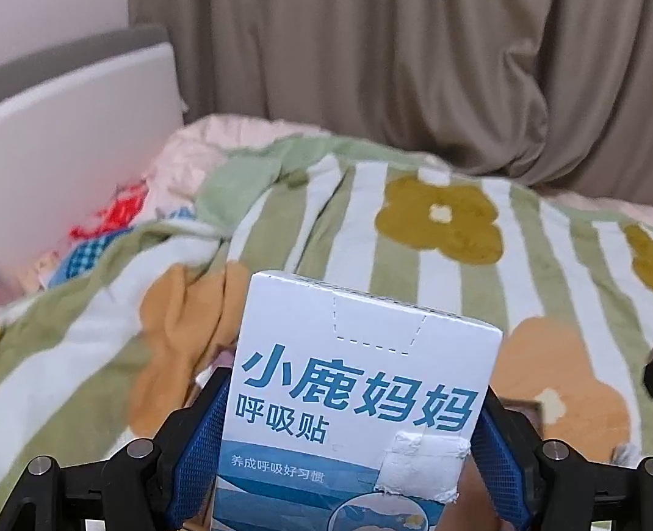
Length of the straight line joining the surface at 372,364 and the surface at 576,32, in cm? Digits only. 94.4
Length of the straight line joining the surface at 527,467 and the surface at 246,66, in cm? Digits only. 112.2
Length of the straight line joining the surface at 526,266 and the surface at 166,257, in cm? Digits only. 57.2
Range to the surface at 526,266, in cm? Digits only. 59.0
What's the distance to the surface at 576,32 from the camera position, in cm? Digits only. 59.5
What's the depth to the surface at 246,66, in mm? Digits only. 960
